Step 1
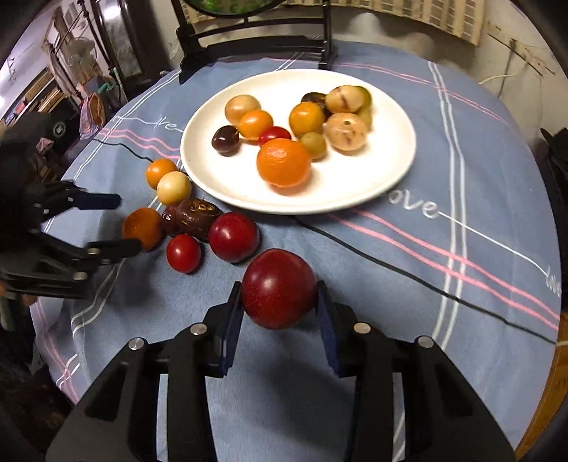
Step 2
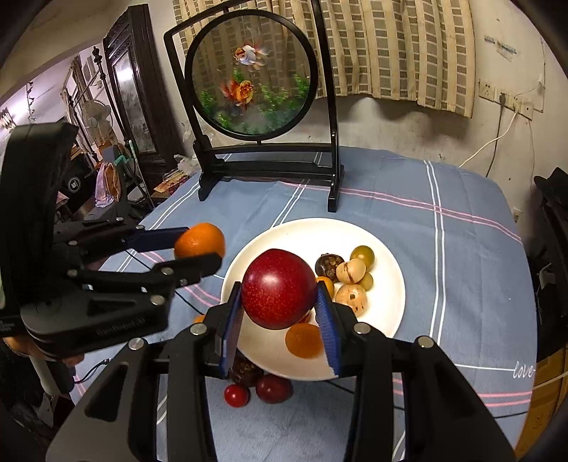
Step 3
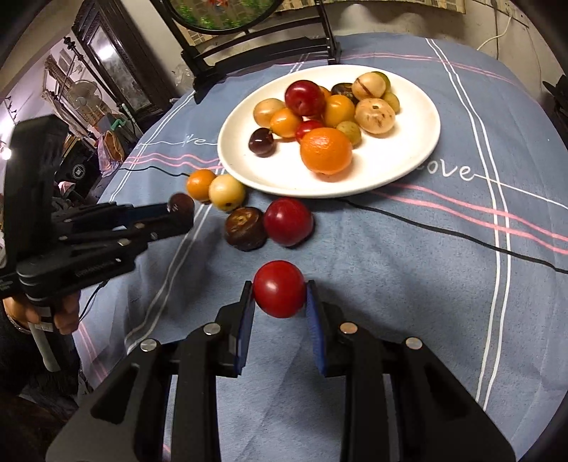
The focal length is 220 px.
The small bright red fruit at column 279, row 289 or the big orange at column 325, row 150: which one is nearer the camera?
small bright red fruit
